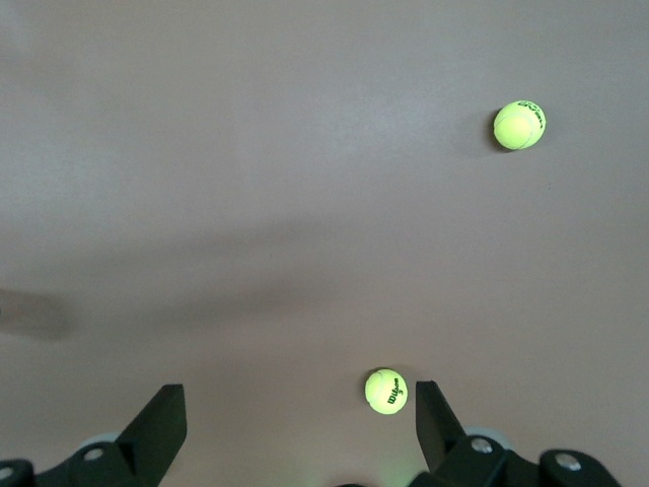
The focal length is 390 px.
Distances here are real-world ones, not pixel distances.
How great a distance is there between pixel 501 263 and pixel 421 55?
1.128 feet

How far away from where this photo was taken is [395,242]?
0.62m

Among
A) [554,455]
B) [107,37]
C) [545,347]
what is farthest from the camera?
[545,347]

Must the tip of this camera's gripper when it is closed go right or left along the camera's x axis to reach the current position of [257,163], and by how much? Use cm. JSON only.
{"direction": "left", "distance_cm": 9.6}

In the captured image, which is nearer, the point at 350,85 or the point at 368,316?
the point at 350,85

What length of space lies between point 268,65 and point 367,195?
241 millimetres

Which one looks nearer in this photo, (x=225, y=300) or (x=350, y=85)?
(x=350, y=85)

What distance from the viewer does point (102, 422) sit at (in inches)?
27.20

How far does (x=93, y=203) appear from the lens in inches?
24.17

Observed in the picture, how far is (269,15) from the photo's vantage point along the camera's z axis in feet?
1.83

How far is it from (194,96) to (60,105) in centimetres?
20.4

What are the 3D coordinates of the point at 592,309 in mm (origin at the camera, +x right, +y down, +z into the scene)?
(441, 108, 646)

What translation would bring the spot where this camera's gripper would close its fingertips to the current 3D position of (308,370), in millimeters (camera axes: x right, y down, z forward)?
(-20, 155, 506)

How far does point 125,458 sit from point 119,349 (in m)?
0.64

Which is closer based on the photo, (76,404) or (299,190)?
(299,190)

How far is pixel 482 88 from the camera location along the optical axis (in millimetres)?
578

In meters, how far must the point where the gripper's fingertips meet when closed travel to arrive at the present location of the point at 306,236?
0.47

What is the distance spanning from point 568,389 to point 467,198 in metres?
0.38

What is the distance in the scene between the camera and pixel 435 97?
0.58 meters

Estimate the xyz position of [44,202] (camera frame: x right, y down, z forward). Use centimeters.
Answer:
(-44.7, -6.7, 61.4)

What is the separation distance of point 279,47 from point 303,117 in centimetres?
10.4

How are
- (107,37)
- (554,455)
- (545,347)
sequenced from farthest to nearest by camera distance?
(545,347), (107,37), (554,455)

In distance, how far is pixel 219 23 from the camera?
1.843 feet

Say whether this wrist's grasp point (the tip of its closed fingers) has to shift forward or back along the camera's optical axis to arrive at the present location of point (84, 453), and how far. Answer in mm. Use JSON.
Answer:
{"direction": "back", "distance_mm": 61}

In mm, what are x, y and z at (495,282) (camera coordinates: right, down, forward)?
(274, 61, 637)

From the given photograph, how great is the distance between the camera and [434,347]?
0.66 metres

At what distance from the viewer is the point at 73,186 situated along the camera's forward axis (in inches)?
23.96
